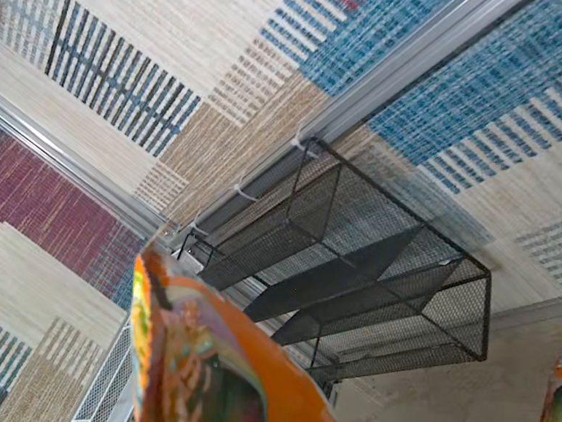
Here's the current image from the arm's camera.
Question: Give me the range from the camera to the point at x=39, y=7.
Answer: roughly 62.4 centimeters

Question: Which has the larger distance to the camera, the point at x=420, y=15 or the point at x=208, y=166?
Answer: the point at x=208, y=166

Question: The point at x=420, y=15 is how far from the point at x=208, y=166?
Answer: roughly 34.8 centimeters

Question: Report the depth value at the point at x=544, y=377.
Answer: roughly 67.1 centimeters

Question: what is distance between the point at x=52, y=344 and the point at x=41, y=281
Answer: roughly 10.0 centimeters

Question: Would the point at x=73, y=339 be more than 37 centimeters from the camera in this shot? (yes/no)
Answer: yes

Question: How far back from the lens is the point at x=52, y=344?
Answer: roughly 72.2 centimeters

